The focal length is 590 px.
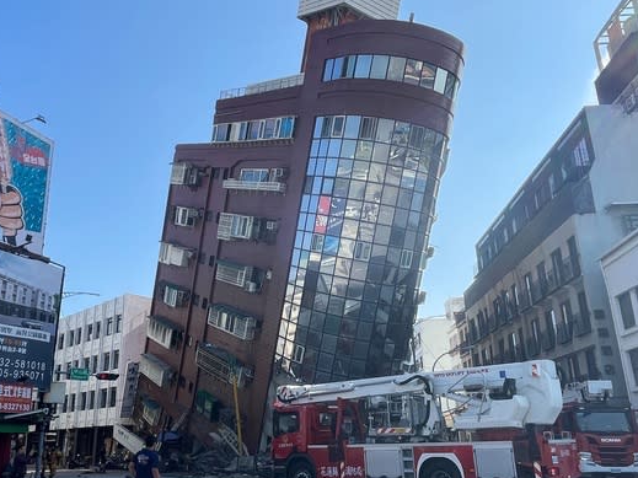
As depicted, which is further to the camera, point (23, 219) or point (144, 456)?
point (23, 219)

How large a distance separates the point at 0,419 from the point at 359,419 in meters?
15.9

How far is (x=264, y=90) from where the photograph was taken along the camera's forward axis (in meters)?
45.7

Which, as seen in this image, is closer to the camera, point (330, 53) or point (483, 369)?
point (483, 369)

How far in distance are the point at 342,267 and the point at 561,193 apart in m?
17.0

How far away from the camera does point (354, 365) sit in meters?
39.5

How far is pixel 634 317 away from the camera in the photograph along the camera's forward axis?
111ft

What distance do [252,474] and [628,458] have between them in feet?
59.3

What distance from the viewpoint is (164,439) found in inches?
1583

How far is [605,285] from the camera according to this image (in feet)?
123

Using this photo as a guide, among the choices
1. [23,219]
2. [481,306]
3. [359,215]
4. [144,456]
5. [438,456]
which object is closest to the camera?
[144,456]

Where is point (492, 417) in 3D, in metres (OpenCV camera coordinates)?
(4.78, 4.95, 16.52)

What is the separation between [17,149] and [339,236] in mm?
20005

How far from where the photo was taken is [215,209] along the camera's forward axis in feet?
148

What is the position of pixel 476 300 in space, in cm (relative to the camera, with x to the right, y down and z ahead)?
(1698, 675, 6533)

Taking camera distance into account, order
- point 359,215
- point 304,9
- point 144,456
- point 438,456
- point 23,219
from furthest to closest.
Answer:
point 304,9 → point 359,215 → point 23,219 → point 438,456 → point 144,456

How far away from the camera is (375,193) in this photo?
39.9 m

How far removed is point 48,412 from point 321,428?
14.1 meters

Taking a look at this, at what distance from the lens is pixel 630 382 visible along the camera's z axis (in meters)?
34.6

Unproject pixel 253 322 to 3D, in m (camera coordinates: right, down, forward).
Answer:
(-4.45, 5.69, 39.69)

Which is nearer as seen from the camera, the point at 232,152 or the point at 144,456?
the point at 144,456

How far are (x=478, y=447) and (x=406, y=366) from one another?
1003 inches

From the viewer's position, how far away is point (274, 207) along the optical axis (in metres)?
41.2
